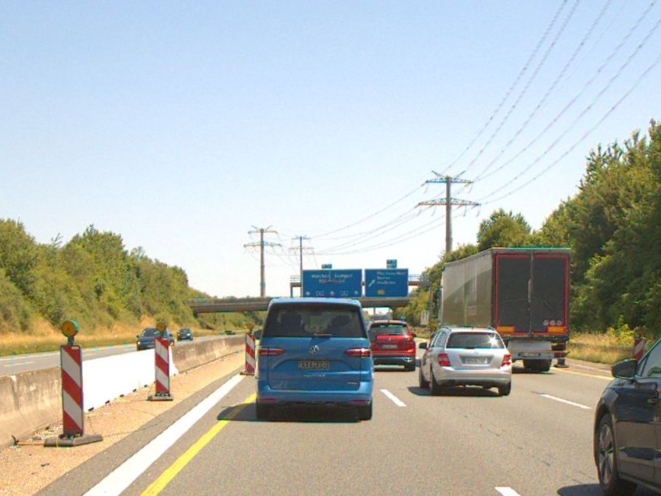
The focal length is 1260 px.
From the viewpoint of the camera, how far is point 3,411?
15.7m

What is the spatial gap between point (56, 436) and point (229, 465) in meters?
4.30

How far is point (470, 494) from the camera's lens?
1127 centimetres

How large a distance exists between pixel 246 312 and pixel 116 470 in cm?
2432

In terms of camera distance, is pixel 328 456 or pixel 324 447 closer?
pixel 328 456

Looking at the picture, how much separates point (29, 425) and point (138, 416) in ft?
12.3

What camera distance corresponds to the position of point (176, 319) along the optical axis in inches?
968

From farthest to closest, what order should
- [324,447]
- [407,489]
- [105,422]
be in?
[105,422] → [324,447] → [407,489]

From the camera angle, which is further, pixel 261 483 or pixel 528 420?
pixel 528 420

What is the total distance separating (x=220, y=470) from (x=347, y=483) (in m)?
1.69

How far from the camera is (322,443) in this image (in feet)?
52.2

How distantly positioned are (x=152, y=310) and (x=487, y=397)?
7389 mm

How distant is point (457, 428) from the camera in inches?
727

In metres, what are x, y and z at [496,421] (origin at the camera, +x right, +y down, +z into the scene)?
(2.63, 2.62, 19.98)

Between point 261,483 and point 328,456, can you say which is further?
point 328,456

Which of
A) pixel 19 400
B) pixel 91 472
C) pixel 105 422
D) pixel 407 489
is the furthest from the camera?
pixel 105 422

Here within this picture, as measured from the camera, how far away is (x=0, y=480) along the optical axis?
1217 cm

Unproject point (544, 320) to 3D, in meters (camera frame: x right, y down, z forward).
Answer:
(6.82, 2.19, 40.14)

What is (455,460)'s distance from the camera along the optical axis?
46.1ft

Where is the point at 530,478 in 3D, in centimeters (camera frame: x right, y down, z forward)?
(201, 220, 1254)

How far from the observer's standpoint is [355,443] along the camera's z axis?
16.0m

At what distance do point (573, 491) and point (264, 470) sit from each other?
326 centimetres

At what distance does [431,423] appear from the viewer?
62.9 feet
